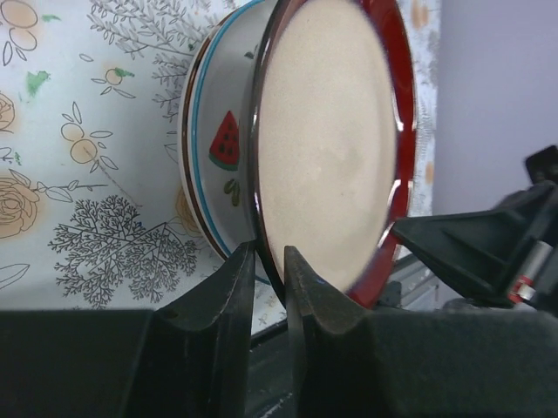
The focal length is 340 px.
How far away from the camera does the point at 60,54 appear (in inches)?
6.16

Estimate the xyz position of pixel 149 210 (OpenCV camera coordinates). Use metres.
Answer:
(-0.071, -0.001, 0.197)

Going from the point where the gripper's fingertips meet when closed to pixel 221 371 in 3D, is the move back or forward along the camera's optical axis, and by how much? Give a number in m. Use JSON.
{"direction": "back", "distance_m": 0.094}

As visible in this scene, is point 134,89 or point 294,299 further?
point 134,89

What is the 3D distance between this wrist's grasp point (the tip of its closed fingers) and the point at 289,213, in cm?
2.9

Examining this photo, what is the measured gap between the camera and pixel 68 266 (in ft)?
0.54

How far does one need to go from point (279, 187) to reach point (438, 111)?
54.9 centimetres

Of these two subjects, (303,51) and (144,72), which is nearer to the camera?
(303,51)

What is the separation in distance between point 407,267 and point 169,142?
44.1 cm

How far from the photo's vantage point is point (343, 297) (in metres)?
0.09

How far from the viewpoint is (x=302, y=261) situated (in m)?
0.12

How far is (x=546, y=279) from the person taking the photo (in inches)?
8.90

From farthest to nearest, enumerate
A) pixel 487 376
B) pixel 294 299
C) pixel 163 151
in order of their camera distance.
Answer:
pixel 163 151 → pixel 294 299 → pixel 487 376

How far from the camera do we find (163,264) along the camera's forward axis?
20.6cm

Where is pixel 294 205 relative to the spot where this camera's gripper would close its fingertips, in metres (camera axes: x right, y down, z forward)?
(0.012, -0.022, 0.024)

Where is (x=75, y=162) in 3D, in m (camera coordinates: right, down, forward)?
(-0.096, -0.024, 0.165)

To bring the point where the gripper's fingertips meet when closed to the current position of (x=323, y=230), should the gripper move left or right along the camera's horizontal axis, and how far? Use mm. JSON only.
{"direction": "right", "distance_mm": 31}

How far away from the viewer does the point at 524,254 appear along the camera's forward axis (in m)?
0.23

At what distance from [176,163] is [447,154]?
0.54 meters

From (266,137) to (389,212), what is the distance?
6.04 inches

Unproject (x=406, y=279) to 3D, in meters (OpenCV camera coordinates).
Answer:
(0.208, 0.103, 0.527)

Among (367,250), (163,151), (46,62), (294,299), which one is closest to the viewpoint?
(294,299)

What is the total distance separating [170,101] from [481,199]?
21.87 inches

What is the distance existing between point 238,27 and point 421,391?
0.22 metres

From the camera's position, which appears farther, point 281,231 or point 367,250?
point 367,250

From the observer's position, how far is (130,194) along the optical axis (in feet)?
0.61

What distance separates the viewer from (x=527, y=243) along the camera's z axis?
23.8 centimetres
